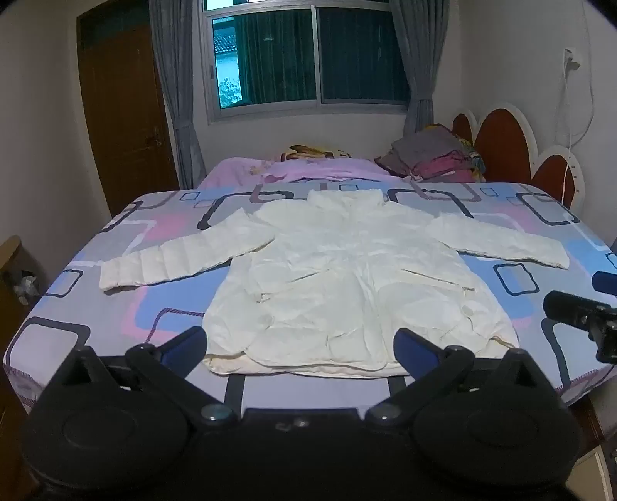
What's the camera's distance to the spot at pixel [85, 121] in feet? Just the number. 5.9
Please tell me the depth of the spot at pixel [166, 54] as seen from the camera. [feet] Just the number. 4.9
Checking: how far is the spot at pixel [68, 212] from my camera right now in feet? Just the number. 6.0
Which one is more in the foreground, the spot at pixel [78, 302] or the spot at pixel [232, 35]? spot at pixel [78, 302]
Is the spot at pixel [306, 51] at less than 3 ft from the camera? No.
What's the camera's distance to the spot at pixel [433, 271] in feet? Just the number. 1.7
